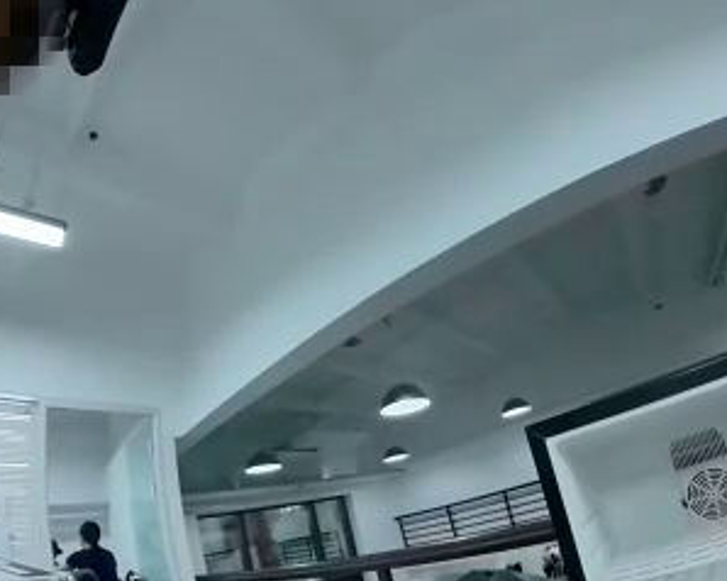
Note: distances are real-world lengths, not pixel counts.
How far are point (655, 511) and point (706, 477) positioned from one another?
0.324 feet

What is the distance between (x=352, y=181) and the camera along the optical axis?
224.8 centimetres

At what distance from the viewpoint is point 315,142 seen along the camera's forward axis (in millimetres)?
2682

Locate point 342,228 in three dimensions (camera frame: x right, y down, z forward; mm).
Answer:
(-116, -340, 2165)

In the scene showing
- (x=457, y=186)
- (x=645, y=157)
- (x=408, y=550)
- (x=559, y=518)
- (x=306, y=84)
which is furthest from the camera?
(x=306, y=84)

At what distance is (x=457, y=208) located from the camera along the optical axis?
5.338ft

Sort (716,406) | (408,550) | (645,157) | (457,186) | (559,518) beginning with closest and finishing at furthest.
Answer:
(559,518), (716,406), (645,157), (408,550), (457,186)

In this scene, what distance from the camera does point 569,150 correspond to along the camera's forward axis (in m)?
1.343

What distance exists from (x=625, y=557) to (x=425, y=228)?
1539 millimetres

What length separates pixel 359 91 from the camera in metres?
2.542

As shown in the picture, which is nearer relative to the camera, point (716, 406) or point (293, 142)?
point (716, 406)

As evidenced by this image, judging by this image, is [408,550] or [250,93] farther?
[250,93]

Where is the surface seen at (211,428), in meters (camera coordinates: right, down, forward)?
(-1.268, 1.022, 2.921)

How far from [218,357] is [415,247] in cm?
184.4

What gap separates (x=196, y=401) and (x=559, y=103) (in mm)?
3083

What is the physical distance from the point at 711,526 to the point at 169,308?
383.2cm

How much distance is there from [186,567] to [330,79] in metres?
3.603

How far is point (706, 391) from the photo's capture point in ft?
0.855

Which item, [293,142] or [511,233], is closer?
[511,233]

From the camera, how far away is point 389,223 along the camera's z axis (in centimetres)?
190.6

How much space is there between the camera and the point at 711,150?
41.45 inches

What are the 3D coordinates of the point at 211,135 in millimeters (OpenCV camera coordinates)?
(-1096, -1100, 2749)

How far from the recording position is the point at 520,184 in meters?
1.441
